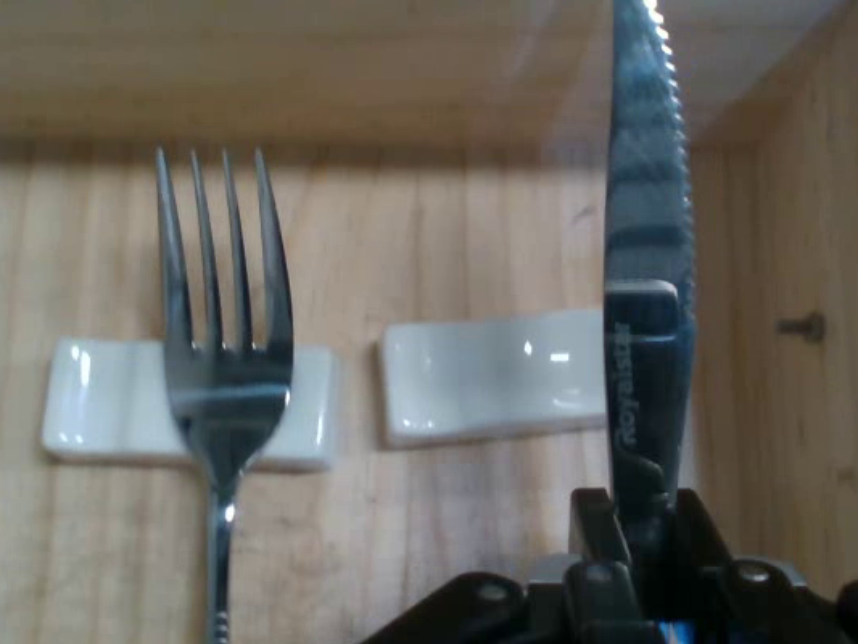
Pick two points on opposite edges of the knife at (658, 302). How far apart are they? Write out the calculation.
Physical span ≈ 1.5 cm
Edges: (604, 302), (693, 302)
Span in the image = 693 - 604 = 89 px
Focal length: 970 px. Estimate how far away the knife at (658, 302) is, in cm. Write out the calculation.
Distance = focal length × physical span / span in the image = 970 × 1.5 / 89 = 16.3 cm
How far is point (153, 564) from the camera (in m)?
0.26
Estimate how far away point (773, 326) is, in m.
0.26
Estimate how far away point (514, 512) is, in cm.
26.6
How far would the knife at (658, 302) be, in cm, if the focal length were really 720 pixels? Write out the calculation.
Distance = focal length × physical span / span in the image = 720 × 1.5 / 89 = 12.1 cm
